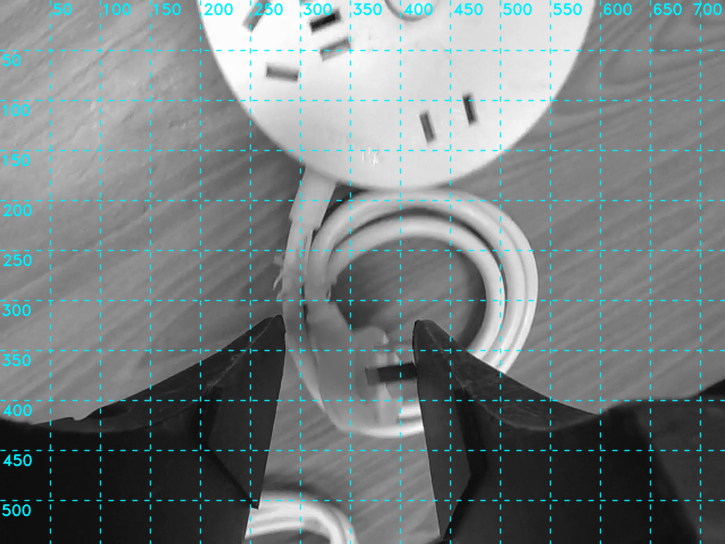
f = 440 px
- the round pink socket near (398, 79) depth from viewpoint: 11.2 cm
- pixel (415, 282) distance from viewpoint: 17.3 cm
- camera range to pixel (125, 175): 13.6 cm
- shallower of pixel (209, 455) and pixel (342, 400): Pixel (209, 455)
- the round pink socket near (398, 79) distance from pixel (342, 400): 10.4 cm
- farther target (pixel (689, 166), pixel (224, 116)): Pixel (689, 166)
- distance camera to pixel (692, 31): 15.3 cm
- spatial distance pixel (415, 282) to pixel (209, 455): 11.1 cm
